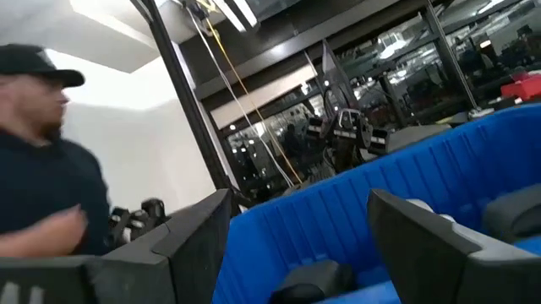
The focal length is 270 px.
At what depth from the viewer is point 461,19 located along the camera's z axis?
3.500 meters

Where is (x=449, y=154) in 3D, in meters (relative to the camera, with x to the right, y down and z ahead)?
(0.319, 0.003, 0.505)

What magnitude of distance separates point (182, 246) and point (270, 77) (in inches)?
149.26

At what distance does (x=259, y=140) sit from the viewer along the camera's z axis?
3.797m

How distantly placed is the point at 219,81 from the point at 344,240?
3502 mm

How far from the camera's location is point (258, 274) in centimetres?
52.1

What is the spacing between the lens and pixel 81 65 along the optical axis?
296.7cm

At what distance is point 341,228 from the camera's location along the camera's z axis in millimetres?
536

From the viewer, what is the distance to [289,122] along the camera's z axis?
3.742 metres

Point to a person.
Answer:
[42,170]

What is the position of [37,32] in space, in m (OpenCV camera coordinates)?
(-2.206, -1.107, 2.503)

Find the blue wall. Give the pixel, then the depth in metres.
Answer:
(355, 212), 0.531 metres

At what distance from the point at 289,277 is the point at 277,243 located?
0.165 metres

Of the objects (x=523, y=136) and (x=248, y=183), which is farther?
(x=248, y=183)

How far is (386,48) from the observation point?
3.622 m

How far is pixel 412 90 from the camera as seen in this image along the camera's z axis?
3.634 m

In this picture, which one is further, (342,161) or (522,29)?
(522,29)

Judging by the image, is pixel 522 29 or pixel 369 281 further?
pixel 522 29

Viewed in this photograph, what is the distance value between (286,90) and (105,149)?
88.51 inches
